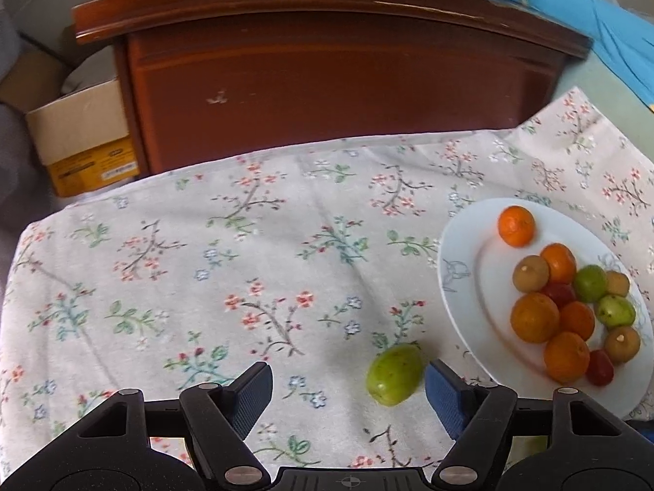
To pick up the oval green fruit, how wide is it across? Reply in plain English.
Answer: Looks like 0.035m.
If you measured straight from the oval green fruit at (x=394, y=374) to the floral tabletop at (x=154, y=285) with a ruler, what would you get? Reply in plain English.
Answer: Best guess: 0.162m.
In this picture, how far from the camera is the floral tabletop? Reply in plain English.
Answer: 0.217m, roughly.
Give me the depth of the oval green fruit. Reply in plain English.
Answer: 0.183m, roughly.
